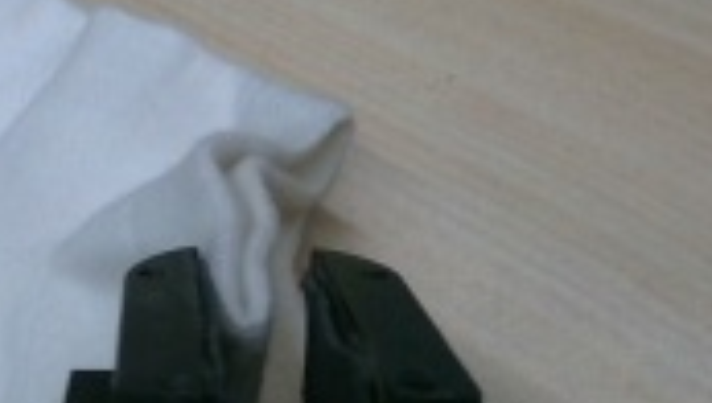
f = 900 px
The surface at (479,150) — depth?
6.0 in
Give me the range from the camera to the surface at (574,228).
5.7 in
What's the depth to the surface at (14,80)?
6.2 in
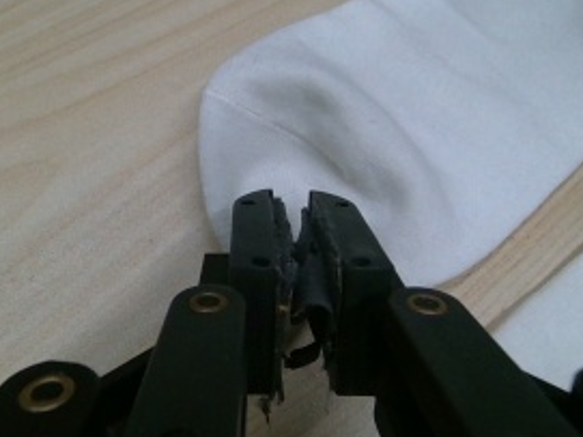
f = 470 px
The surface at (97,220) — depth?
4.4 in
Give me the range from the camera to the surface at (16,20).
5.2 in
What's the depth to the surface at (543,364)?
4.4 in
